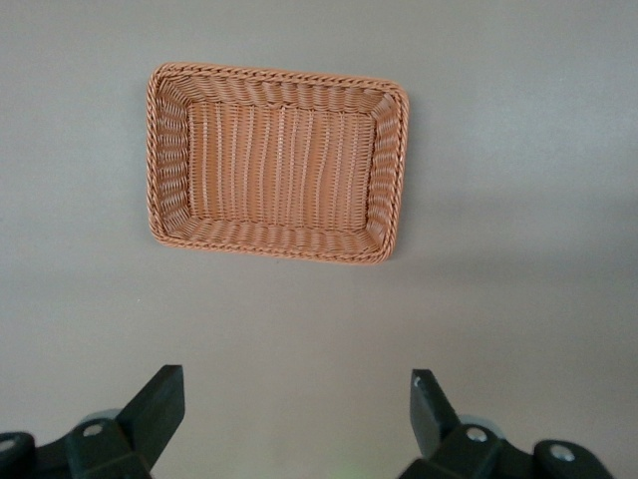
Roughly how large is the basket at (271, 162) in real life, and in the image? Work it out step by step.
Actual size: about 34.7 cm
Edge pixels: (147, 152), (401, 174)
Apparent size = sqrt((401 - 147)^2 + (174 - 152)^2) = 255 px
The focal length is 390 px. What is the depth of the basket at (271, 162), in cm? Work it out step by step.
Depth = focal length * actual size / apparent size = 390 * 34.7 / 255 = 53.1 cm
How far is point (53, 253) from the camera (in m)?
0.61
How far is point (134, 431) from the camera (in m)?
0.12
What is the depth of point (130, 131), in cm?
57.6
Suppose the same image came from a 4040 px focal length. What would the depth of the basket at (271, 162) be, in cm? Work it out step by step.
Depth = focal length * actual size / apparent size = 4040 * 34.7 / 255 = 549.8 cm
